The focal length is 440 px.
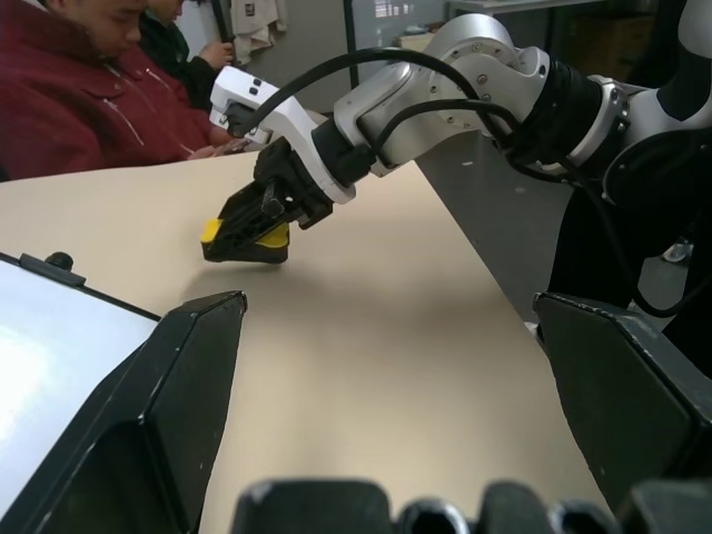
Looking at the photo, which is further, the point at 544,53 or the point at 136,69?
the point at 136,69

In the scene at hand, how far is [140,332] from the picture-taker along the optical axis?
266mm

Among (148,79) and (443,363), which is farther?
(148,79)

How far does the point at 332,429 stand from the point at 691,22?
0.954 feet

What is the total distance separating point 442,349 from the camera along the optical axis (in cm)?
27.6

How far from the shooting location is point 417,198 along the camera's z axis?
0.442m

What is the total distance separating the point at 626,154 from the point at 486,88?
9.8cm

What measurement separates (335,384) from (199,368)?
0.197 metres

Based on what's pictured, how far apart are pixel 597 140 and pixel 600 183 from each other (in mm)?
33

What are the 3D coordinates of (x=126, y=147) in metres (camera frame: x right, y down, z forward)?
(-0.451, -0.242, 0.860)

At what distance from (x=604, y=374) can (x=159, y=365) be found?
0.073m

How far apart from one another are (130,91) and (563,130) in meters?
0.886

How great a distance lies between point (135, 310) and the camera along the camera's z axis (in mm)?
272

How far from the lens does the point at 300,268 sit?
0.363 meters

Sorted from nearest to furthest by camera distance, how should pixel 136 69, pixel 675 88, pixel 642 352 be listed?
pixel 642 352 → pixel 675 88 → pixel 136 69

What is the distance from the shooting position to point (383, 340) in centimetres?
28.8

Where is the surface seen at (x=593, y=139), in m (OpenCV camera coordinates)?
(0.152, -0.083, 0.276)

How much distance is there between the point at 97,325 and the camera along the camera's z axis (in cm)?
25.1

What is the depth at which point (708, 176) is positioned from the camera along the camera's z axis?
0.259m

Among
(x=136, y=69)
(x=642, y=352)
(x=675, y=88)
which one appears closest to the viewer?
(x=642, y=352)

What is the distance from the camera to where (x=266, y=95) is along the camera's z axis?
279 millimetres

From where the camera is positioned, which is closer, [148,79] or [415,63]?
[415,63]

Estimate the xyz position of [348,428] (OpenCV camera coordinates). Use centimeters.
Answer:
(-0.3, 8.7, 23.8)
